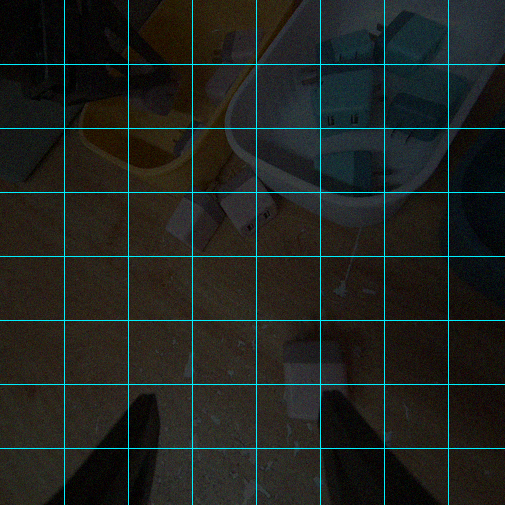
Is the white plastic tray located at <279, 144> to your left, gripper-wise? Nope.
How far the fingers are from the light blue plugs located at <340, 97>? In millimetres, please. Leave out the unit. 221
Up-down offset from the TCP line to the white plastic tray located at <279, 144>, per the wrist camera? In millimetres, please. up: 45
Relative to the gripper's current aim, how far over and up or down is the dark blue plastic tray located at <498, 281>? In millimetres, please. right: 142 / up: 2
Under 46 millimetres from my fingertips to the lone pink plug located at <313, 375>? Nope.
